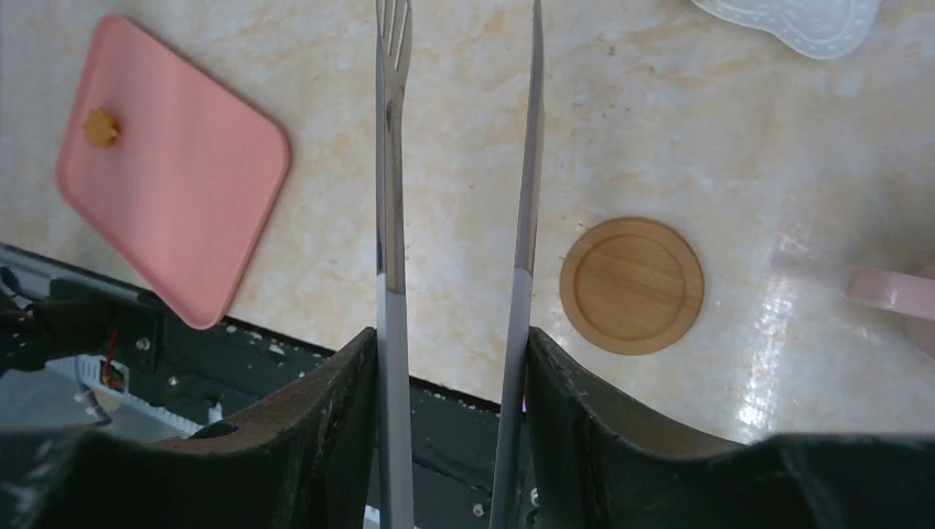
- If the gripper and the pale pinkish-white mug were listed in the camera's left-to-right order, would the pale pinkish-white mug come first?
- no
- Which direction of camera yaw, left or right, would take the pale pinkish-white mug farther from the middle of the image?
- left
